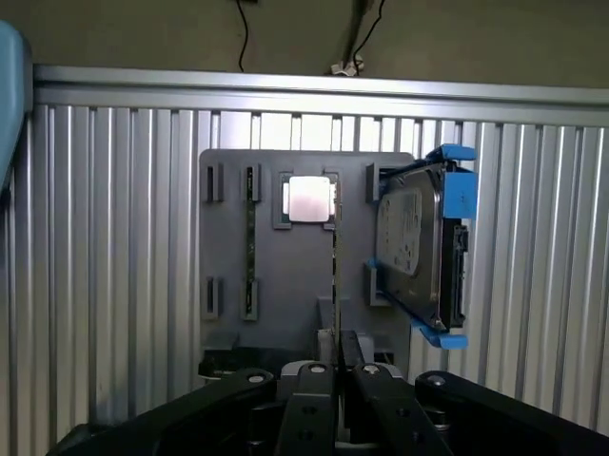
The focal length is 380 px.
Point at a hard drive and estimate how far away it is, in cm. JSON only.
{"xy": [430, 195], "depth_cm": 22.5}
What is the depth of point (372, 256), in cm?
36.6
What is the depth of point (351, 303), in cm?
36.8
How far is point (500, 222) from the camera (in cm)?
37.2
